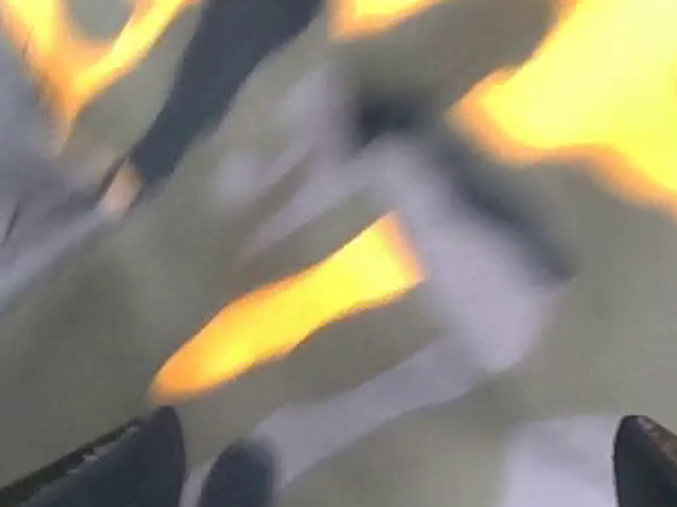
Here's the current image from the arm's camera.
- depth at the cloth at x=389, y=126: 0.185 m
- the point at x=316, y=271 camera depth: 0.185 m
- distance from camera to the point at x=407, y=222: 0.188 m
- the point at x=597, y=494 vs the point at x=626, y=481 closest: The point at x=626, y=481
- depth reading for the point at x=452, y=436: 0.200 m
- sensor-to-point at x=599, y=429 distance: 0.205 m
